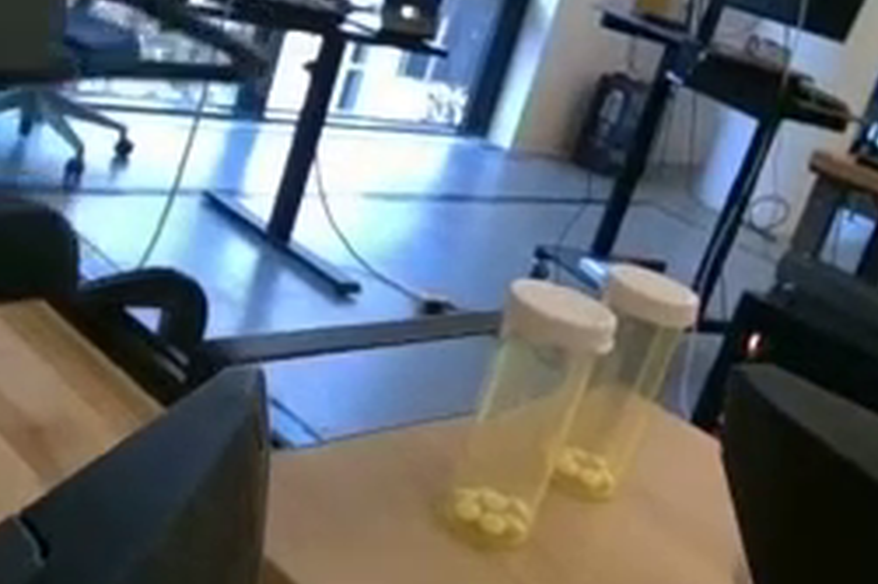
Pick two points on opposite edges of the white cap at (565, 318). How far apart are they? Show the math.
Actual span ≈ 2.5 cm
Edge pixels: (510, 304), (615, 331)
Span in pixels = √((615 − 510)² + (331 − 304)²) = 108 px
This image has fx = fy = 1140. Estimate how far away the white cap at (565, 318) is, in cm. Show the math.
Depth = focal length × actual span ÷ span in pixels = 1140 × 2.5 ÷ 108 = 26.4 cm
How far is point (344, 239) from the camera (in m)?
3.683
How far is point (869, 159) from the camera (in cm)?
311.5
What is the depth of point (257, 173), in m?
3.969
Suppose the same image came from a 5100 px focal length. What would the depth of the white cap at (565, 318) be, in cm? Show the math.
Depth = focal length × actual span ÷ span in pixels = 5100 × 2.5 ÷ 108 = 118.1 cm
